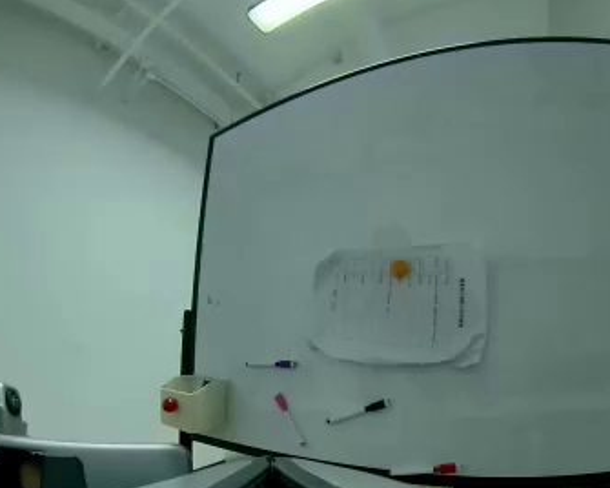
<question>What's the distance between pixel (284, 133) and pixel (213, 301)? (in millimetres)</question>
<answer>465</answer>
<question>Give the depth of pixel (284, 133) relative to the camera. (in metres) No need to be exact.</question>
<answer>0.73</answer>
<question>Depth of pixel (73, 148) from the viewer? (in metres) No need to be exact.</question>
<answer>1.65</answer>
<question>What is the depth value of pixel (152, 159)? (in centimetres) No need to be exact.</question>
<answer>220</answer>
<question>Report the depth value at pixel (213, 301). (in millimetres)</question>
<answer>634</answer>
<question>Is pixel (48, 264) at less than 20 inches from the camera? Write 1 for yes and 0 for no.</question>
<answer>0</answer>
